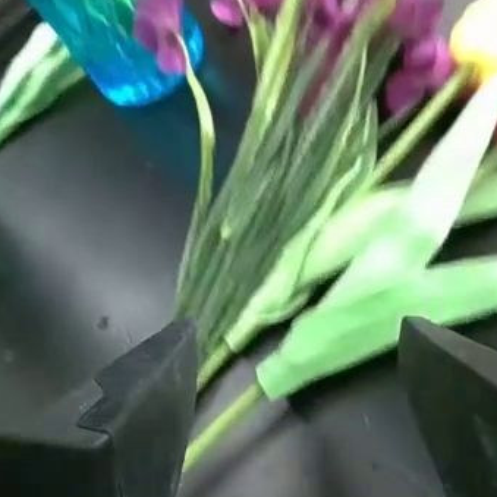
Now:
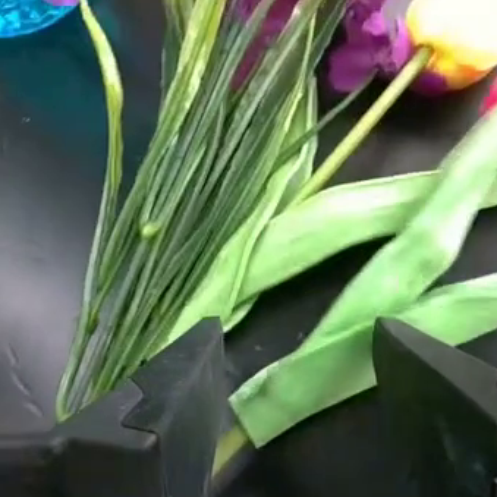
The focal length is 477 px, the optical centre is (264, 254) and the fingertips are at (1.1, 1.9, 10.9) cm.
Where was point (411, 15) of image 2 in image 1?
[453, 40]
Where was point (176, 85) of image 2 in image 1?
[253, 118]
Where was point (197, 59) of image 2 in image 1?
[269, 97]
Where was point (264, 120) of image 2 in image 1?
[324, 140]
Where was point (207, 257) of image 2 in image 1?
[273, 254]
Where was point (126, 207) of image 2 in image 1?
[211, 217]
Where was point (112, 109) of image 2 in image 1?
[205, 145]
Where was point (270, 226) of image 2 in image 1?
[323, 228]
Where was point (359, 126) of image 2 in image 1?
[406, 137]
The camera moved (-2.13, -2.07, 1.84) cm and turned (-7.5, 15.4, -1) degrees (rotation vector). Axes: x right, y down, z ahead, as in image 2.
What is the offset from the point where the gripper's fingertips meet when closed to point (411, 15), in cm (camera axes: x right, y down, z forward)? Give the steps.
Same point in image 1: (453, 40)
Lens distortion: small
Without the rotation = (453, 40) rotated by (7.5, -15.4, 1) degrees = (328, -20)
Shift in x = 328 − 411 = -83 px
Pixels from centre = 328 − 264 = 64 px
Depth = (focal length × move right − pixels from centre × move ahead) ÷ shift = (477 × (-2.13) − 64 × 1.84) ÷ (-83) = (-1016.01 − 117.76) ÷ (-83) = -1133.77 ÷ (-83) = 13.7 cm
Right of the camera = (x − centre x) × depth ÷ focal length = (411 − 264) × 13.7 ÷ 477 = 4.2 cm
Down from the camera = (y − centre y) × depth ÷ focal length = (15 − 254) × 13.7 ÷ 477 = -6.9 cm
Offset = (right, down, depth) − fingertips = (4.2, -6.9, 13.7) − (1.1, 1.9, 10.9) = (3.1, -8.8, 2.8) cm
Would closing now pinch that exact spot? no
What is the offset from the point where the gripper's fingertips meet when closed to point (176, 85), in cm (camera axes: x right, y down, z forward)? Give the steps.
Same point in image 1: (253, 118)
Lens distortion: small
Without the rotation = (253, 118) rotated by (7.5, -15.4, 1) degrees = (120, 38)
Shift in x = 120 − 176 = -56 px
Pixels from centre = 120 − 264 = -144 px
Depth = (focal length × move right − pixels from centre × move ahead) ÷ shift = (477 × (-2.13) − (-144) × 1.84) ÷ (-56) = (-1016.01 − (-264.96)) ÷ (-56) = -751.05 ÷ (-56) = 13.4 cm
Right of the camera = (x − centre x) × depth ÷ focal length = (176 − 264) × 13.4 ÷ 477 = -2.5 cm
Down from the camera = (y − centre y) × depth ÷ focal length = (85 − 254) × 13.4 ÷ 477 = -4.7 cm
Offset = (right, down, depth) − fingertips = (-2.5, -4.7, 13.4) − (1.1, 1.9, 10.9) = (-3.6, -6.6, 2.5) cm
Would closing now pinch that exact spot? no
